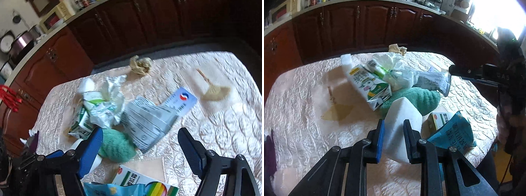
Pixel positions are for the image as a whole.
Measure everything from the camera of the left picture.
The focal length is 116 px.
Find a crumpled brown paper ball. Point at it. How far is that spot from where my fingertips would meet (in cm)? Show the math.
Where the fingertips would meet: pixel (139, 130), depth ≈ 12.9 cm
Crumpled brown paper ball: pixel (141, 65), depth ≈ 29.4 cm
Forward = object depth - fingertip depth = 29.4 - 12.9 = 16.5 cm
Right of the fingertips ≈ 0.7 cm
Down from the fingertips ≈ -12.1 cm
Straight-line distance = √(forward² + right² + down²) = √(16.5² + 0.7² + (-12.1)²) = 20.5 cm
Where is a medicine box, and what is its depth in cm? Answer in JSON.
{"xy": [142, 181], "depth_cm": 14.1}
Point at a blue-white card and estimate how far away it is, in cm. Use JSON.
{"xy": [182, 101], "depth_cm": 22.6}
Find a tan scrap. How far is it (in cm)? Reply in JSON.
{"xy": [214, 91], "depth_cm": 21.2}
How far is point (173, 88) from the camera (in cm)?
25.7
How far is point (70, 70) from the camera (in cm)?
102.9
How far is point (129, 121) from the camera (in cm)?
17.5
